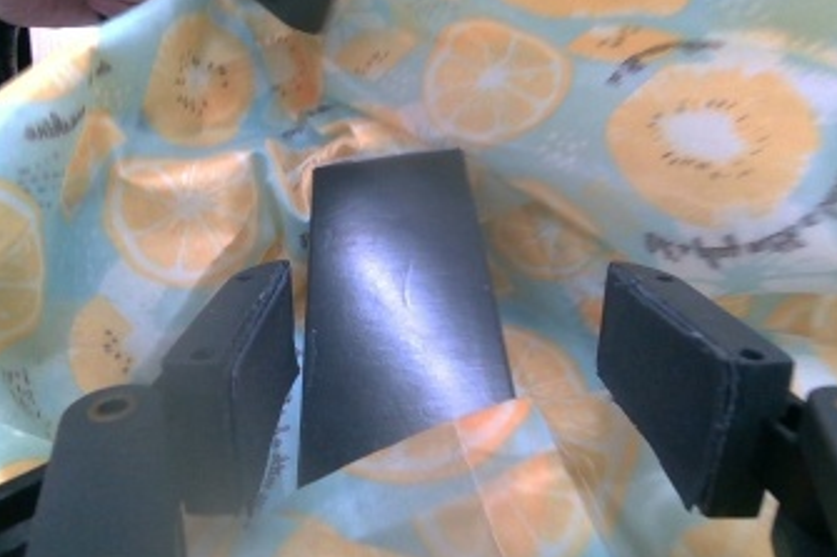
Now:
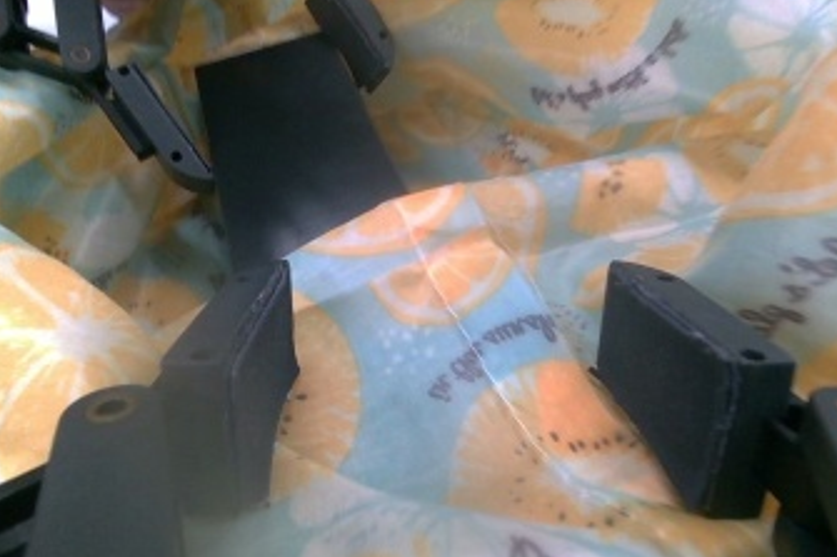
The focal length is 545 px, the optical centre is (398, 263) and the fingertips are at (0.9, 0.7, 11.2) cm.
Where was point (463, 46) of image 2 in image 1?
[566, 173]
